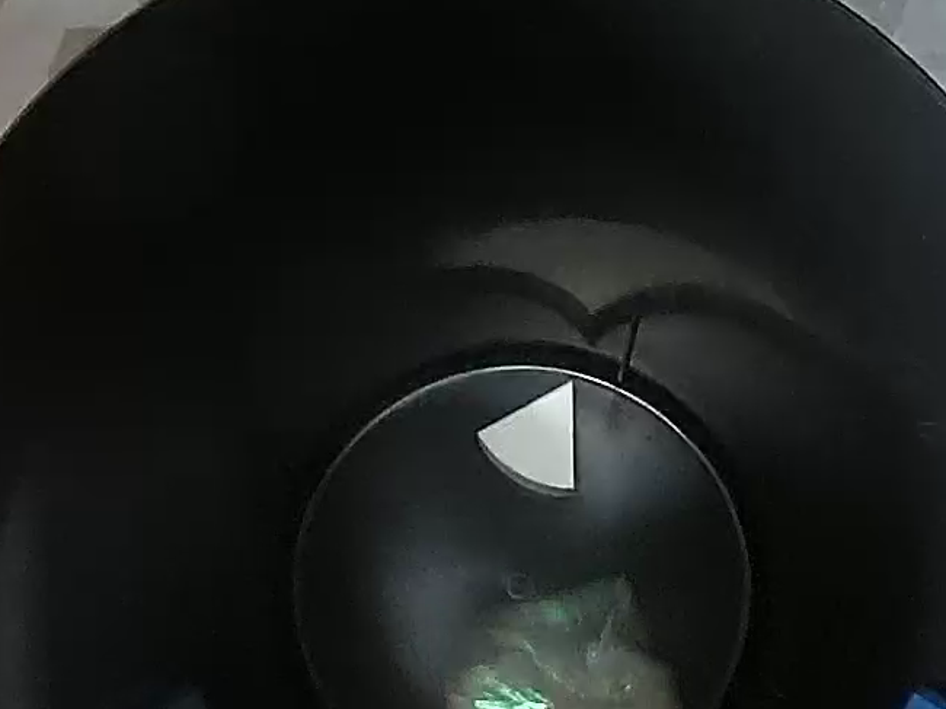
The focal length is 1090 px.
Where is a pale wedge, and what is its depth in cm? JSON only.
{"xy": [533, 441], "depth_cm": 43.3}
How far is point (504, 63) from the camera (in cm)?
23.8
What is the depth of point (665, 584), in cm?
43.0
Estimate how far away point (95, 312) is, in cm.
22.2
